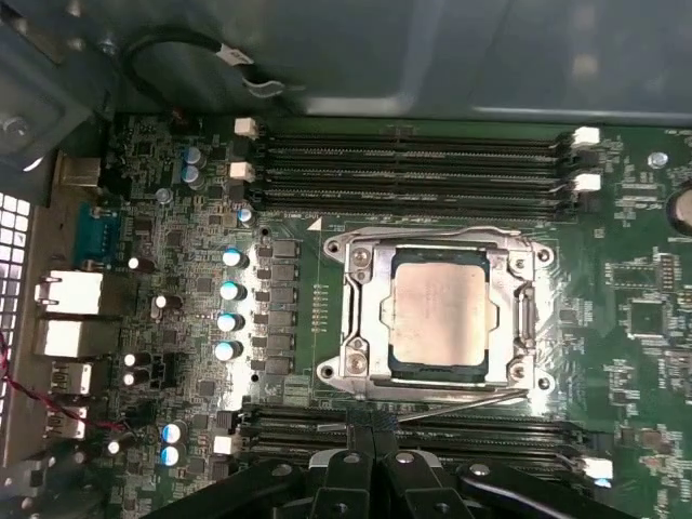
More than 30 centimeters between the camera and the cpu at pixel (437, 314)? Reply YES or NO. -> NO
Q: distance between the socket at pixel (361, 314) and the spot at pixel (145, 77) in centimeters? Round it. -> roughly 14 centimeters
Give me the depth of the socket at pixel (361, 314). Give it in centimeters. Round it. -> roughly 19 centimeters
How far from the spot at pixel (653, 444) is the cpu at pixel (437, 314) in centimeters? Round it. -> roughly 11 centimeters
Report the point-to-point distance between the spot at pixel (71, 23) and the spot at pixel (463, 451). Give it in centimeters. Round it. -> roughly 22 centimeters
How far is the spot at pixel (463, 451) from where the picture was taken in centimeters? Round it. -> roughly 18 centimeters
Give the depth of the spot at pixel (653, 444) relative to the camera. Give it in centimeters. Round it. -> roughly 18 centimeters
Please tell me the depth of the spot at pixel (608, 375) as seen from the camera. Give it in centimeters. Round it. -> roughly 19 centimeters
